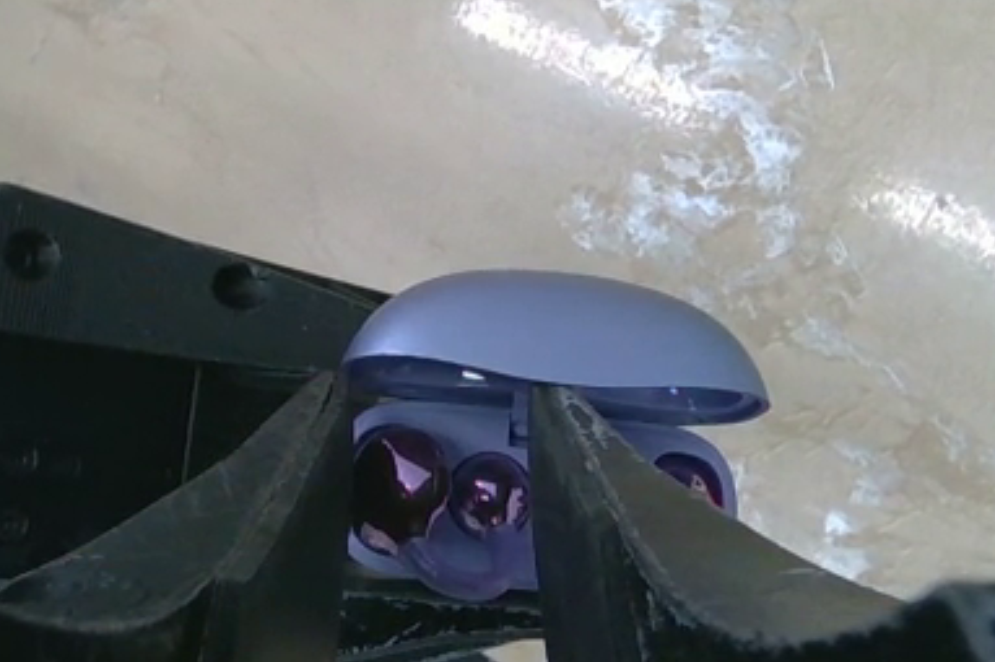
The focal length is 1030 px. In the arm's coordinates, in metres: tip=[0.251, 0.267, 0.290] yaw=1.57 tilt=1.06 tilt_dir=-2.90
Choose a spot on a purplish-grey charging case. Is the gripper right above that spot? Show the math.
Purplish-grey charging case: pixel (453, 354)
Spot straight below the gripper: (437, 395)
Offset right in the picture ≈ 0.005 m
Offset up in the picture ≈ 0.006 m
Picture right, in the arm's axes = (cos(yaw), sin(yaw)) = (cos(1.57), sin(1.57)) = (0.001, 1.000)
Picture up, in the arm's axes = (-sin(yaw), cos(yaw)) = (-1.000, 0.001)
Move = offset right × picture right + offset up × picture up = 0.005 × (0.001, 1.000) + 0.006 × (-1.000, 0.001) = (-0.006, 0.005) m
New position = tip + move = (0.251, 0.267) + (-0.006, 0.005) = (0.245, 0.272) m
Length of the move = √((-0.006)² + 0.005²) = 0.008 m
Lined up (within 0.02 m)? 0.008 < 0.02, so yes
